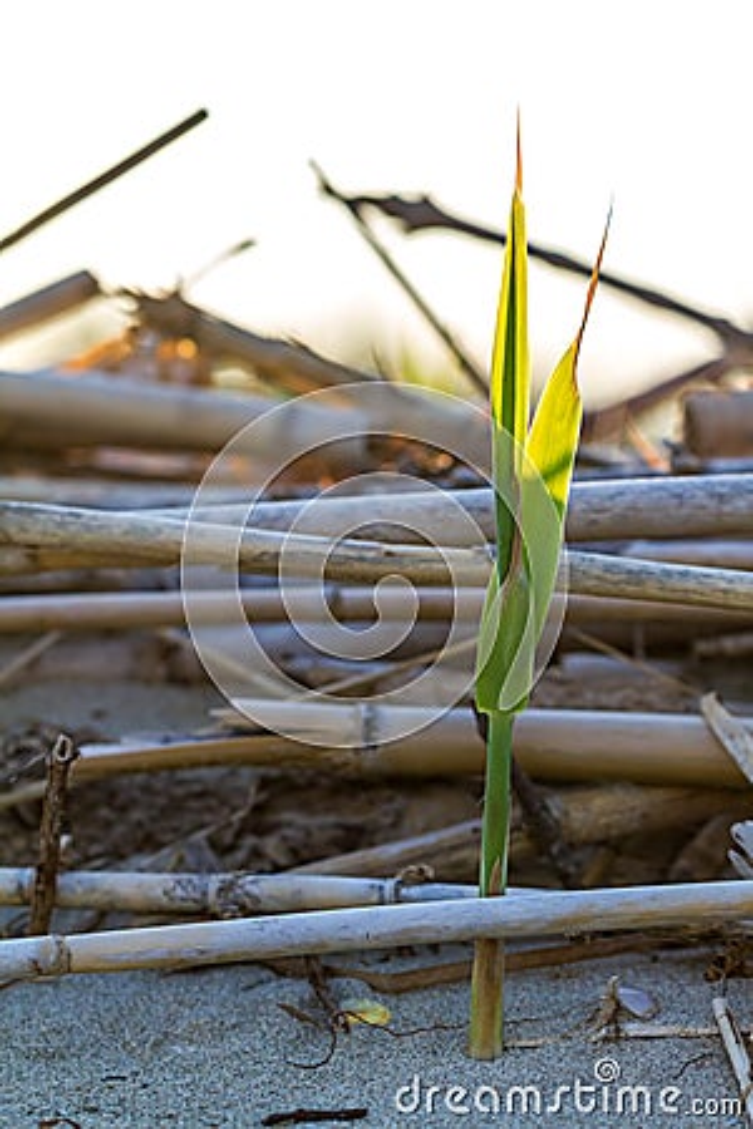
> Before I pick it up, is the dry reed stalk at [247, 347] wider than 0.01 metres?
yes
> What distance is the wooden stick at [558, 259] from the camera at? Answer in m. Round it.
1.3 metres
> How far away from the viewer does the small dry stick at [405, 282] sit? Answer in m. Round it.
1.3 metres
